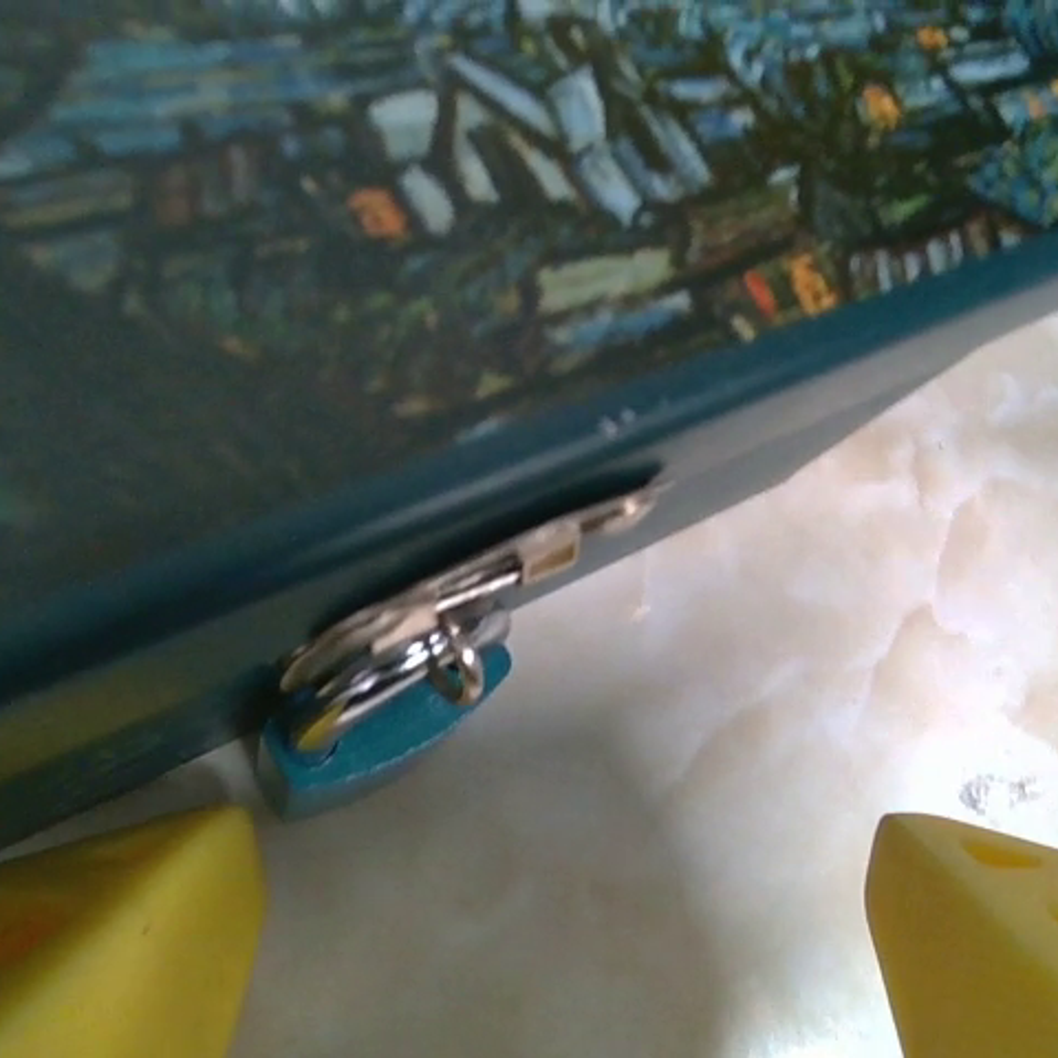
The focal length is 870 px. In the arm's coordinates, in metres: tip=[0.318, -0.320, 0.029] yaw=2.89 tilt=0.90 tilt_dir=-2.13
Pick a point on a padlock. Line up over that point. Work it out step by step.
Padlock: pixel (384, 737)
Going straight down, the gripper lands at: (520, 857)
Offset right in the image: about -0.021 m
Offset up in the image: about 0.010 m
Image right, in the arm's axes = (cos(yaw), sin(yaw)) = (cos(2.89), sin(2.89)) = (-0.969, 0.249)
Image up, in the arm's axes = (-sin(yaw), cos(yaw)) = (-0.249, -0.969)
Move = offset right * image right + offset up * image up = -0.021 * (-0.969, 0.249) + 0.010 * (-0.249, -0.969) = (0.018, -0.015) m
Target = tip + move = (0.318, -0.320) + (0.018, -0.015) = (0.336, -0.335) m
Distance to move = sqrt(0.018^2 + (-0.015)^2) = 0.023 m
Lined up before the move (within 0.02 m)? 0.023 >= 0.02, so no
